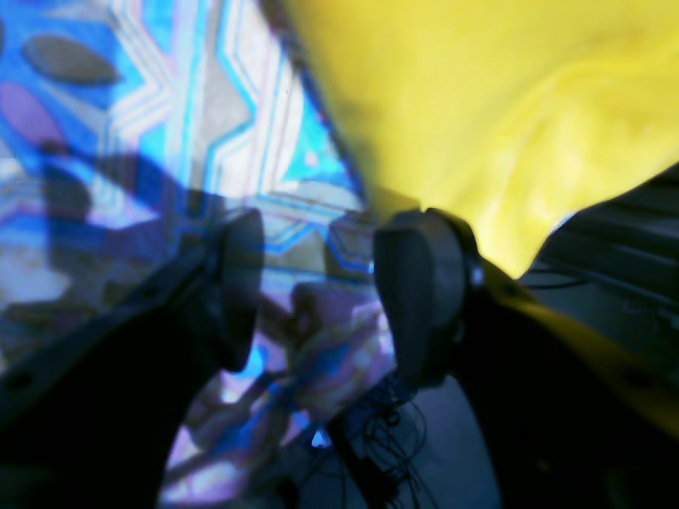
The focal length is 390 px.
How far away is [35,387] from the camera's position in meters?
0.055

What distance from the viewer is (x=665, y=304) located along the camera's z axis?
0.218m

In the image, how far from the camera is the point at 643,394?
0.178 ft

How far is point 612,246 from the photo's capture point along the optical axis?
0.229 m

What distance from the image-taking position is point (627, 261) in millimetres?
225

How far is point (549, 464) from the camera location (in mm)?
67

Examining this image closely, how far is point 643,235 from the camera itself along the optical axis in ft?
0.701

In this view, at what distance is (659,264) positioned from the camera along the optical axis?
21.1cm

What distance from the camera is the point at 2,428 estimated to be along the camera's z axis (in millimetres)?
49
